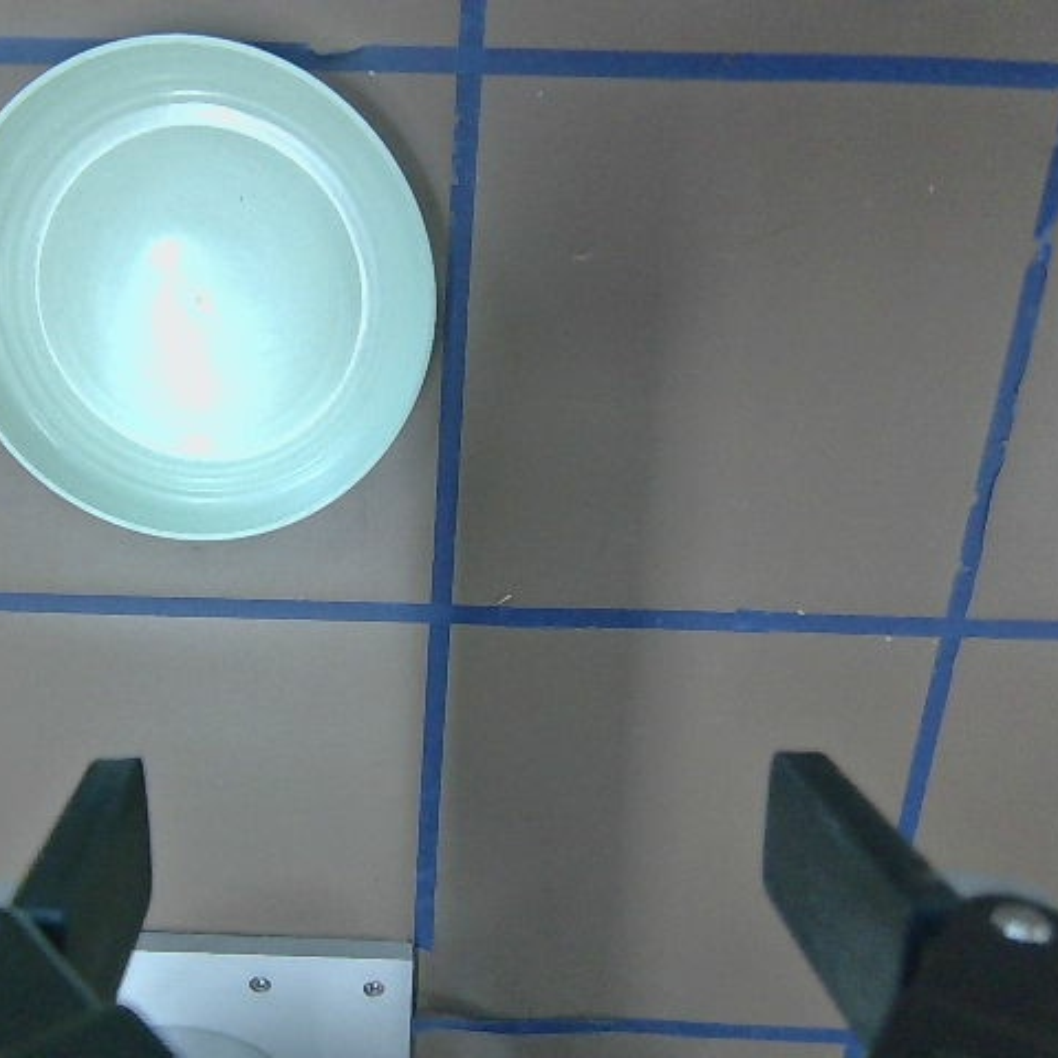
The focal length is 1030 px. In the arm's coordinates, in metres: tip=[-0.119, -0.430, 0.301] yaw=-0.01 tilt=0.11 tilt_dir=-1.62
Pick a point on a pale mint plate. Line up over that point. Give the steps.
Pale mint plate: at (190, 292)
Spot straight below the gripper: (424, 395)
Error right in the image ~ -0.096 m
Error up in the image ~ 0.047 m
Image right, in the arm's axes = (cos(yaw), sin(yaw)) = (cos(-0.01), sin(-0.01)) = (1.000, -0.010)
Image up, in the arm's axes = (-sin(yaw), cos(yaw)) = (0.010, 1.000)
Move = error right * image right + error up * image up = -0.096 * (1.000, -0.010) + 0.047 * (0.010, 1.000) = (-0.096, 0.048) m
Target = tip + move = (-0.119, -0.430) + (-0.096, 0.048) = (-0.215, -0.382) m
Length of the move = sqrt((-0.096)**2 + 0.048**2) = 0.107 m
Already lined up (within 0.02 m)? 0.107 >= 0.02, so no
